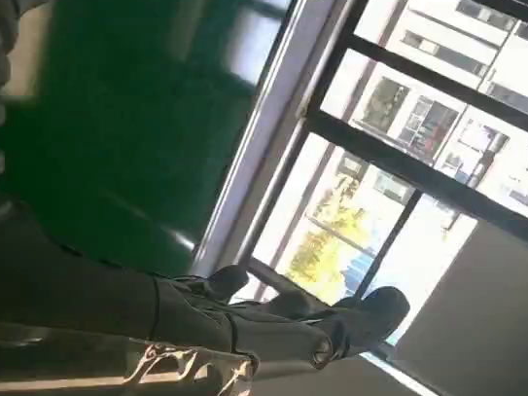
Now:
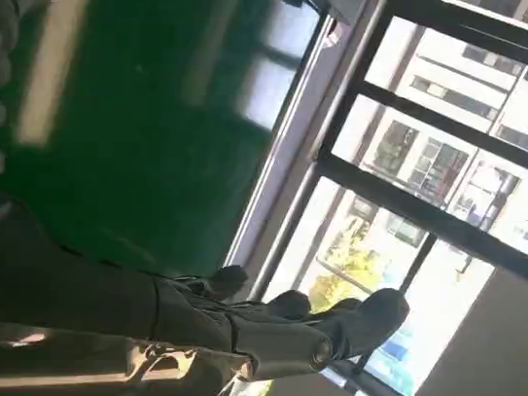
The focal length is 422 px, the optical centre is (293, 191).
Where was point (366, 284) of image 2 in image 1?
[354, 240]
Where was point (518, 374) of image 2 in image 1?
[497, 323]
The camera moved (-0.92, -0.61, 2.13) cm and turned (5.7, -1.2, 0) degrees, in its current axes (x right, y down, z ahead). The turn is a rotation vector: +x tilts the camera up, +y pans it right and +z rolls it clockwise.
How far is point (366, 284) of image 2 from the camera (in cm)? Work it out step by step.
Same point in image 1: (354, 240)
Lens distortion: small
Without the rotation = (354, 240) rotated by (-5.7, 1.2, 0) degrees = (364, 283)
Shift in x = 364 - 366 = -2 px, too small to triangulate
Depth ≈ 308.4 cm
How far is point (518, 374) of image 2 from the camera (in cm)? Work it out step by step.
Same point in image 1: (497, 323)
Lens distortion: small
Without the rotation = (497, 323) rotated by (-5.7, 1.2, 0) degrees = (516, 372)
Shift in x = 516 - 518 = -2 px, too small to triangulate
Depth ≈ 264.2 cm
